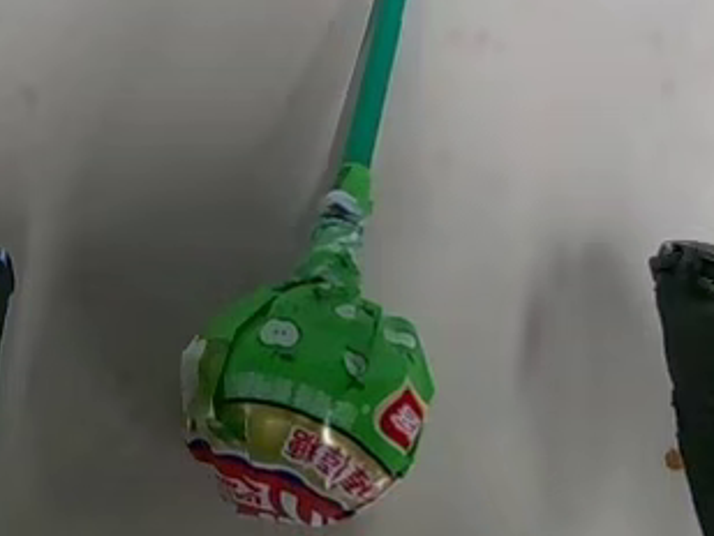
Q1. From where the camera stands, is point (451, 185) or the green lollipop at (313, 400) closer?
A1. The green lollipop at (313, 400).

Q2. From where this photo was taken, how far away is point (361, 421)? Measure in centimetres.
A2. Around 8.8 cm.

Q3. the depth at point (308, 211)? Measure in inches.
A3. Around 4.6 in.

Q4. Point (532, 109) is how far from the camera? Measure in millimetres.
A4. Around 127 mm.

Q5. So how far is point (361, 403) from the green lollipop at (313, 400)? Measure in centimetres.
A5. Around 0.5 cm.

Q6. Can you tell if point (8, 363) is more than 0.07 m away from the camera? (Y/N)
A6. Y.

